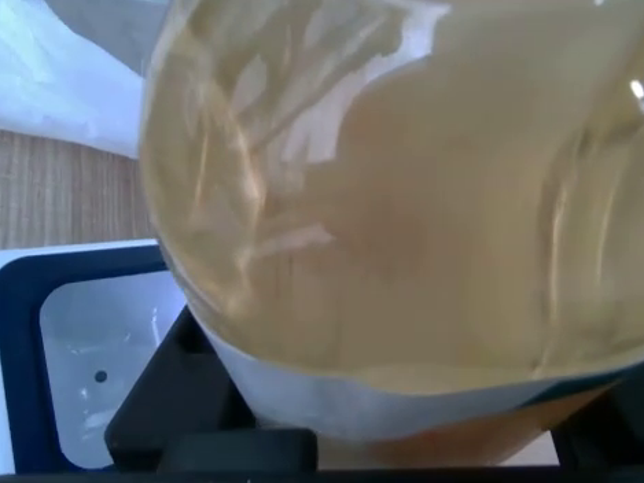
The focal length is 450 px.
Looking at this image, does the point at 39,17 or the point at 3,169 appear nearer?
the point at 39,17

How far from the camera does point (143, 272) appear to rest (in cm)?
18.5

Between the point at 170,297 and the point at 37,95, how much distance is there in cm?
10.0

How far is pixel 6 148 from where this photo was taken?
22.6 cm

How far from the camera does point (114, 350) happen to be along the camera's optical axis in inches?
6.69

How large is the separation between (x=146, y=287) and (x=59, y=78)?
9.1 centimetres

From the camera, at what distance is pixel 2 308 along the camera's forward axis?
152 millimetres

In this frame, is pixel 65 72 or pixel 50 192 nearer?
pixel 65 72

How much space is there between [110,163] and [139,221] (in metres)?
0.04

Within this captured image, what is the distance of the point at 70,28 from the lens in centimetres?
17.2

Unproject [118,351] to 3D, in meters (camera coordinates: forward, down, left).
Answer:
(0.171, 0.041, 0.076)

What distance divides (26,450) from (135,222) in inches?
5.55

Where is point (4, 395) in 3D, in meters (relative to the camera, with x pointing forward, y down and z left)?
(0.144, 0.048, 0.099)

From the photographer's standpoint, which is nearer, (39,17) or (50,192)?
(39,17)

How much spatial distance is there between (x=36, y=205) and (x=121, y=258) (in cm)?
8.4

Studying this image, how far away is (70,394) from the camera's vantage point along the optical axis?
0.16 meters

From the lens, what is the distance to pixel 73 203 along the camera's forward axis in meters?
0.24

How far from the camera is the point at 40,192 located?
0.23 m

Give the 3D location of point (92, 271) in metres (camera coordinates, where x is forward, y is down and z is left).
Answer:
(0.172, 0.011, 0.086)

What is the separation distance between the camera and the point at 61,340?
0.16 metres

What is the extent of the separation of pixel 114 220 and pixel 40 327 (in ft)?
0.35
